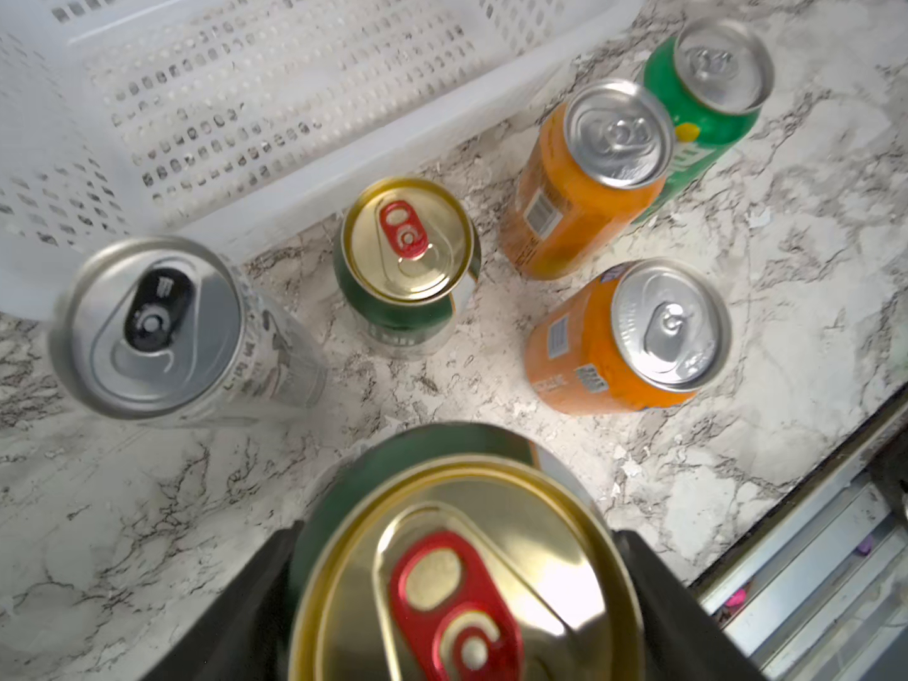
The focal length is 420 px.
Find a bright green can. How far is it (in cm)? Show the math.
Pixel: (711, 73)
Endpoints: (643, 74), (720, 155)
Size in the image = sqrt((720 - 643)^2 + (155 - 74)^2) = 112 px
Physical size: about 5.8 cm
Depth = focal length * physical size / size in the image = 420 * 5.8 / 112 = 21.8 cm
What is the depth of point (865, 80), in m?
0.380
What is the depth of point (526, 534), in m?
0.070
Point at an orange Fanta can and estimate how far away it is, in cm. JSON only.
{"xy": [589, 181], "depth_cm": 19.5}
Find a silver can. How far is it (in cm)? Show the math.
Pixel: (174, 346)
Endpoints: (187, 240), (187, 425)
Size in the image = 425 - 240 = 185 px
Physical size: about 5.5 cm
Depth = focal length * physical size / size in the image = 420 * 5.5 / 185 = 12.5 cm
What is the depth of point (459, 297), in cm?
18.2
